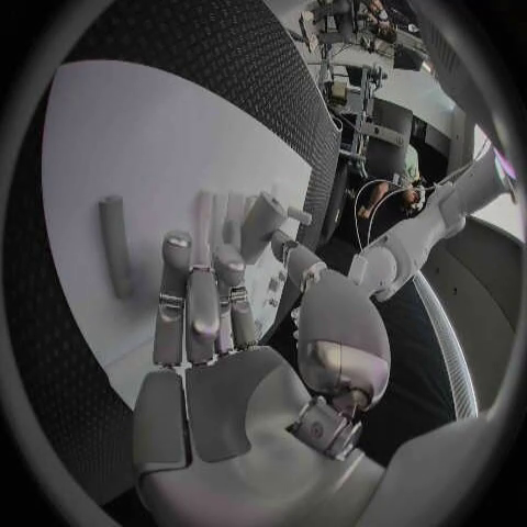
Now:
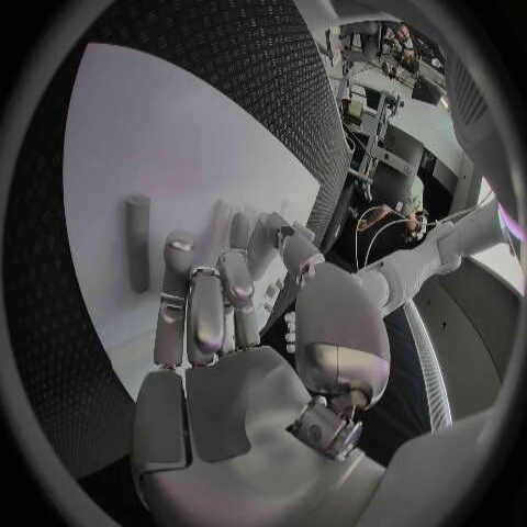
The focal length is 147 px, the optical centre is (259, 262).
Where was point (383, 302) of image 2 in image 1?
[391, 278]
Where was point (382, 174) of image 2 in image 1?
[374, 149]
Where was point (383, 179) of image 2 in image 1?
[376, 154]
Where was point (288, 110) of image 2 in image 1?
[268, 95]
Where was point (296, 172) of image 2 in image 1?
[285, 157]
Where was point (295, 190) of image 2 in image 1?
[287, 175]
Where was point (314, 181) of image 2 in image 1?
[305, 165]
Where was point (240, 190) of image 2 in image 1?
[229, 181]
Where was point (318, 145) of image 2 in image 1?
[305, 129]
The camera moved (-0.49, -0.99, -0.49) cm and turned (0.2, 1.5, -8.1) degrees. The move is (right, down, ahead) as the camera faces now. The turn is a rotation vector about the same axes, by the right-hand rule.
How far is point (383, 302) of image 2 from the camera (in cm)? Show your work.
Match in image 1: (391, 278)
Lens distortion: too large to triangulate
Estimated depth: about 26.8 cm
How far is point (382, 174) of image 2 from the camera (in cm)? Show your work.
Match in image 1: (374, 149)
Lens distortion: too large to triangulate
Estimated depth: about 84.0 cm
